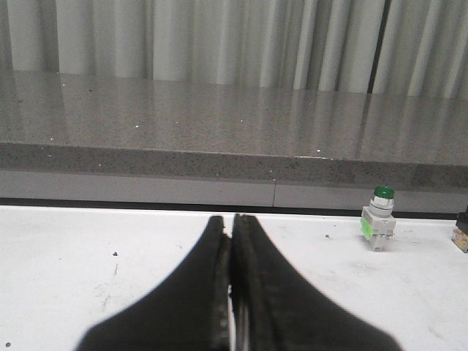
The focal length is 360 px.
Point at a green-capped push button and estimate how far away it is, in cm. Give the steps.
Position in the image: (379, 227)
Opposite edges: (378, 186), (378, 251)
Size in pixels = 251 - 186 = 65 px
Actual size: about 8.5 cm
Distance = focal length * actual size / size in pixels = 360 * 8.5 / 65 = 47.1 cm
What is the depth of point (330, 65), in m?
1.106
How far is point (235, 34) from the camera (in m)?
1.065
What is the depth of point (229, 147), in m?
0.536
